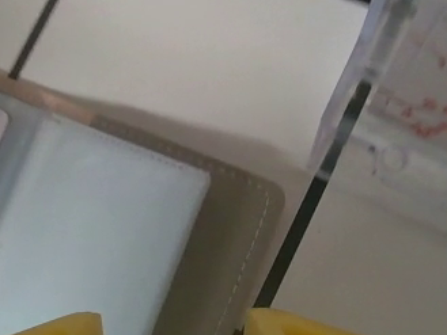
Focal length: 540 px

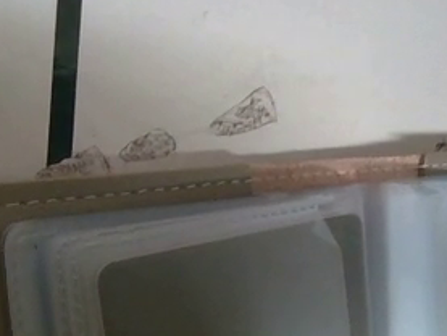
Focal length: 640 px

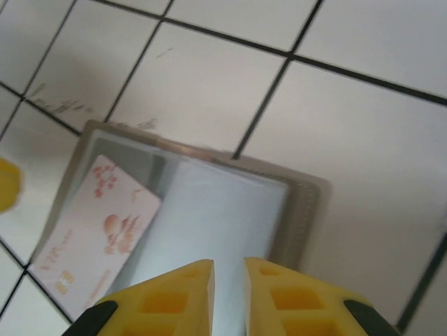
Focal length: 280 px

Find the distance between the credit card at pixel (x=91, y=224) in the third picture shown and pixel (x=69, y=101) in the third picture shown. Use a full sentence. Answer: A straight line from the credit card at pixel (x=91, y=224) in the third picture shown to pixel (x=69, y=101) in the third picture shown would be 4.1 inches long.
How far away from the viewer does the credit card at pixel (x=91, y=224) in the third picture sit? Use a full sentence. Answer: Looking through the camera, the credit card at pixel (x=91, y=224) in the third picture is about 6.3 inches away.
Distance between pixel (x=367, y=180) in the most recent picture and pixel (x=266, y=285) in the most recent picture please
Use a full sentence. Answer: The straight-line distance between pixel (x=367, y=180) in the most recent picture and pixel (x=266, y=285) in the most recent picture is 3.2 inches.
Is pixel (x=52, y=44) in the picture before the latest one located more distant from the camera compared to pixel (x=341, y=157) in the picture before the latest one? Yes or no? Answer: no
